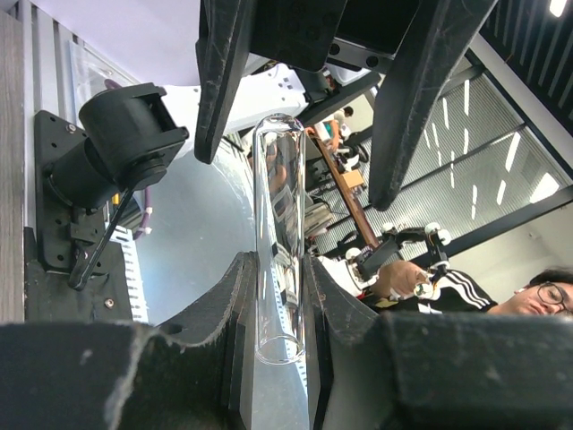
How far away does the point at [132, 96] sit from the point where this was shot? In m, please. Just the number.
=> 0.318
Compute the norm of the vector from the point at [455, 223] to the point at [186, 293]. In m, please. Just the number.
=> 3.842
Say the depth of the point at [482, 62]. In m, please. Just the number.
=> 3.775
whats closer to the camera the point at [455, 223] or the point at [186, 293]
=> point at [186, 293]
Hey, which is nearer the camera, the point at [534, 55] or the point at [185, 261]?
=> point at [185, 261]
